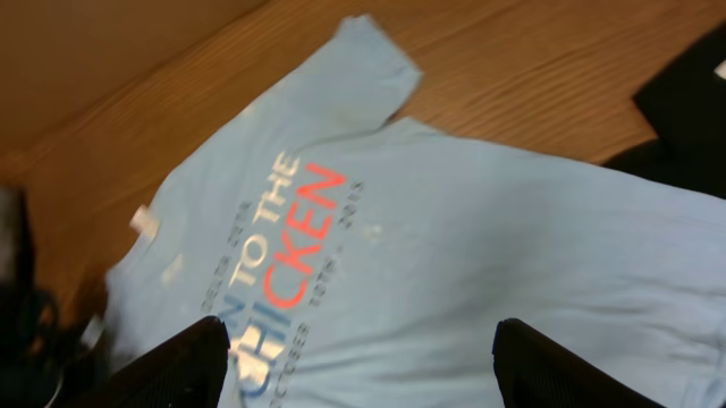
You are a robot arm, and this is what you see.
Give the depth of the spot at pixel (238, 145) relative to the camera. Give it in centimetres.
50.5 centimetres
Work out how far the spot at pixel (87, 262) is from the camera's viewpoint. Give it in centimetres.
53.9 centimetres
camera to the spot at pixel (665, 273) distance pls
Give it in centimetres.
37.9 centimetres
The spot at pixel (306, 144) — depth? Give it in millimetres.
484 millimetres
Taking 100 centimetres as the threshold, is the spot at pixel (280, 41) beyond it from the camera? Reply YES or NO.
NO
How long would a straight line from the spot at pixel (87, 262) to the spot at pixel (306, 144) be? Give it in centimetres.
37.5 centimetres
